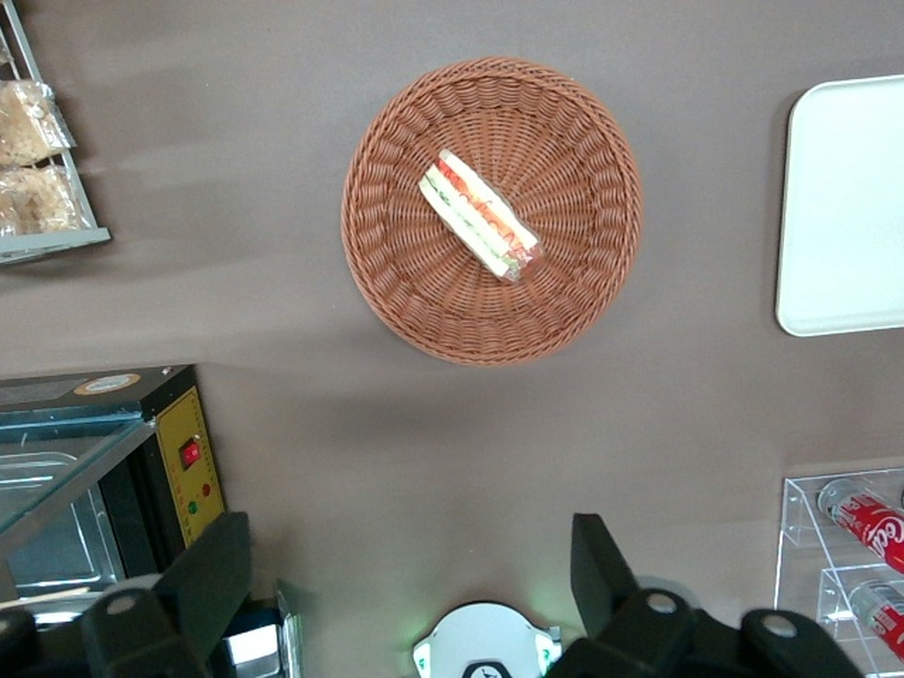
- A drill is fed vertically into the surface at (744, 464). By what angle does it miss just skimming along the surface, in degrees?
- 90 degrees
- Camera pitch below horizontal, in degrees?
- 75 degrees
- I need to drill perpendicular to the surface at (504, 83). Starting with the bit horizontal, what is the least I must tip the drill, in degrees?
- 26 degrees
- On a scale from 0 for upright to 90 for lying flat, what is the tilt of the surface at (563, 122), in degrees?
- 30 degrees
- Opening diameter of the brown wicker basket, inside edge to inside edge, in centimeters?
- 27.3 centimeters
